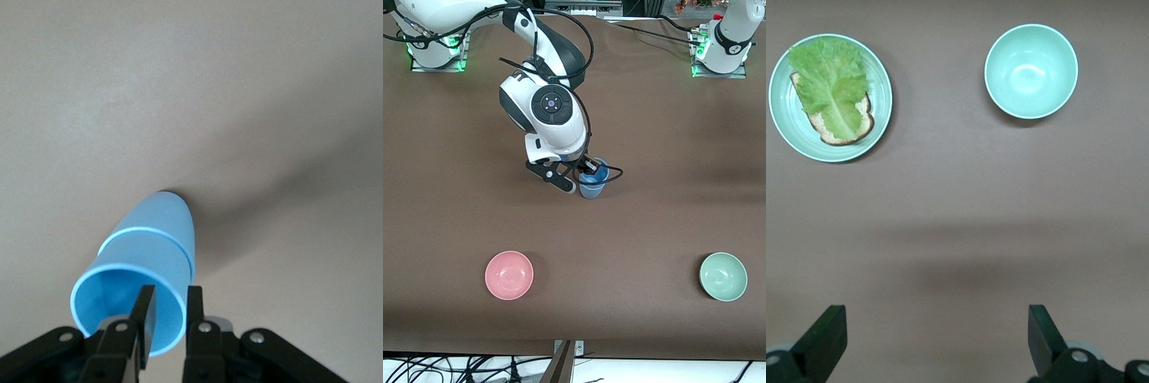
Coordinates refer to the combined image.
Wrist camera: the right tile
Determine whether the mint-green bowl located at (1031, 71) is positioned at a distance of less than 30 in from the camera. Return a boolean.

True

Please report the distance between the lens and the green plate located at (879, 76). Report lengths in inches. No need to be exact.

Around 20 in

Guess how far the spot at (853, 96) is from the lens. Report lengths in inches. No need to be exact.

Around 19 in

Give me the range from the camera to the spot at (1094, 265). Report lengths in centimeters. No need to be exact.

Around 52 cm

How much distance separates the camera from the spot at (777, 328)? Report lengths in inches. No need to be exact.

Around 22 in

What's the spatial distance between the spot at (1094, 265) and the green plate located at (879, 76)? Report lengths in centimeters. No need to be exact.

Around 47 cm

